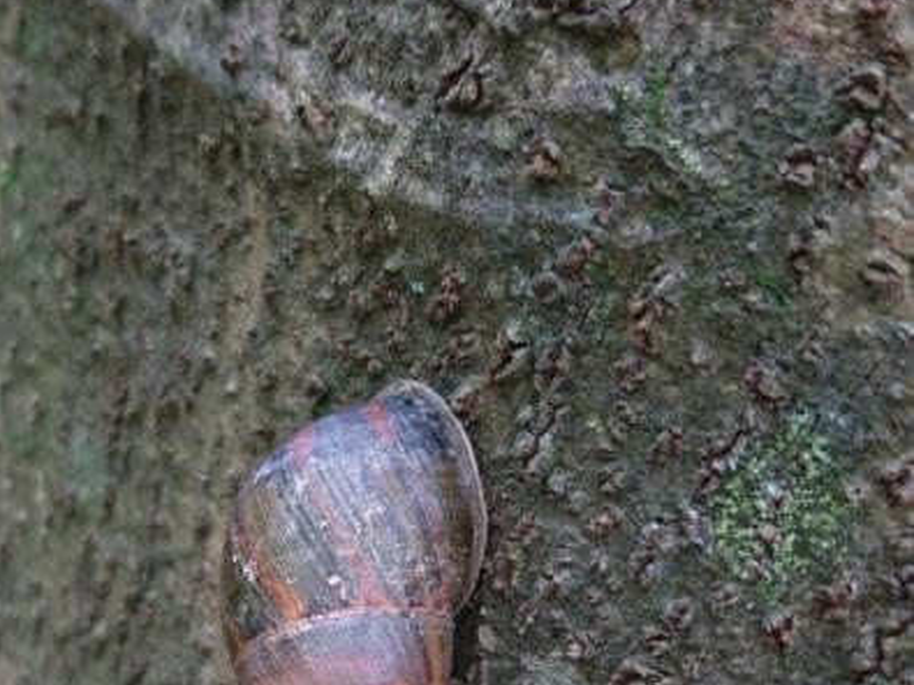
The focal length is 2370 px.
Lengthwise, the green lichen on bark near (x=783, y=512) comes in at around 2.1 centimeters.
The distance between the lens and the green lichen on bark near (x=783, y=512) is 26.4 centimeters.
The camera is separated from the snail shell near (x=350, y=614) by 30.1 centimeters.
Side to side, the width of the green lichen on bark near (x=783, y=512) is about 1.5 centimeters.
